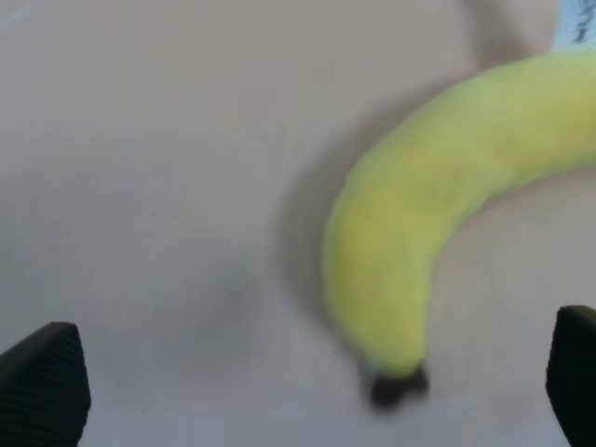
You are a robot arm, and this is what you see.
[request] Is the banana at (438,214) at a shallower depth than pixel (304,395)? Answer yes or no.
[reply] Yes
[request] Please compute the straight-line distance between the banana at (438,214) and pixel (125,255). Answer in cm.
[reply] Approximately 14.1 cm
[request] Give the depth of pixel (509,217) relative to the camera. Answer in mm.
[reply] Approximately 239 mm
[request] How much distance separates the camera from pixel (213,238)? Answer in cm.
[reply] Approximately 25.6 cm
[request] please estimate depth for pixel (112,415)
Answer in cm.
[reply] Approximately 26.0 cm
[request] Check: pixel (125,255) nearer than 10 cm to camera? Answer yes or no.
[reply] No
